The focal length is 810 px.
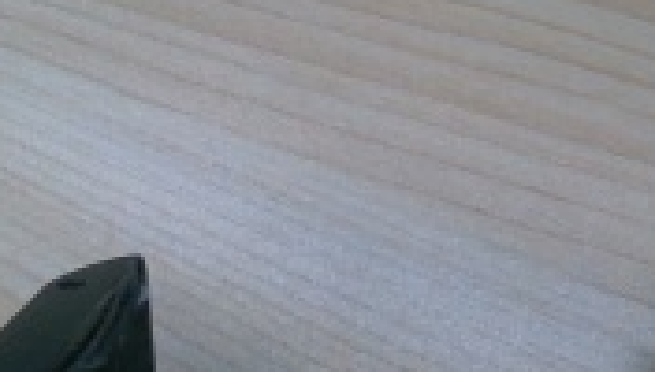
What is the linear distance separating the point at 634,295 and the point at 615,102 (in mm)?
36

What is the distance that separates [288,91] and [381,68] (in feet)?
0.054

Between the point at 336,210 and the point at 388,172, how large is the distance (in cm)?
1.1

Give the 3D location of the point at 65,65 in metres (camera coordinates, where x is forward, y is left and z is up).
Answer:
(0.144, 0.045, 0.021)

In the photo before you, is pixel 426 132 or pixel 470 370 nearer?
pixel 470 370

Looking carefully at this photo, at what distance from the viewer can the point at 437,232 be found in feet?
0.405

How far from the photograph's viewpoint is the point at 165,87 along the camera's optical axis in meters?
0.140

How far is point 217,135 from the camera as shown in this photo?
0.442 feet

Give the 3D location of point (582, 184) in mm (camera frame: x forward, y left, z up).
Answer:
(127, -41, 0)

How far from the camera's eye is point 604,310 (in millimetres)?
116

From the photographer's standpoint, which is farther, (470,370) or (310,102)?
(310,102)

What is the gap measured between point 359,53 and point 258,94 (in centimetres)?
1.9

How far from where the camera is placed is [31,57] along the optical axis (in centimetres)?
14.5

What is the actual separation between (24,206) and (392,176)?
5.8 centimetres

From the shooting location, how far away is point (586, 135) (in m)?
0.132

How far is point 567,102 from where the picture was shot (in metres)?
0.136

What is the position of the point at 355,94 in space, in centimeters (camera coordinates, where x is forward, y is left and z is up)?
(13.8, -0.5, 1.5)

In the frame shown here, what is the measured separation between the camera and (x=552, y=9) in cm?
14.7

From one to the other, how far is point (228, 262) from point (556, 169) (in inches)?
2.12

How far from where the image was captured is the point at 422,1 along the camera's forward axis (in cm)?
14.9

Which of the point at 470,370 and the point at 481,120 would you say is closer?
the point at 470,370
